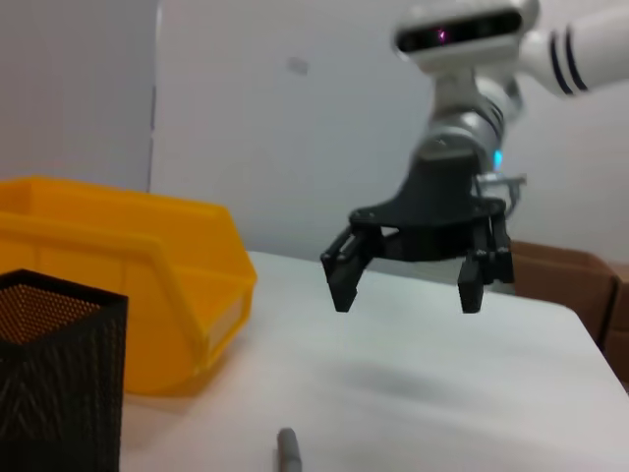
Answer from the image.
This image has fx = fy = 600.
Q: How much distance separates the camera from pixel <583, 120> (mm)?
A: 2509 millimeters
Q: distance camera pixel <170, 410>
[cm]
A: 41.7 centimeters
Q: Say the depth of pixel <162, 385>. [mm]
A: 421 millimeters
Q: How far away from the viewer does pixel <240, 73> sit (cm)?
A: 85.3 centimeters
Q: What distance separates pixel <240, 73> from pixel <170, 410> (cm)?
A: 56.2 centimeters
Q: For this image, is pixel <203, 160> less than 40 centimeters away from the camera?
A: no
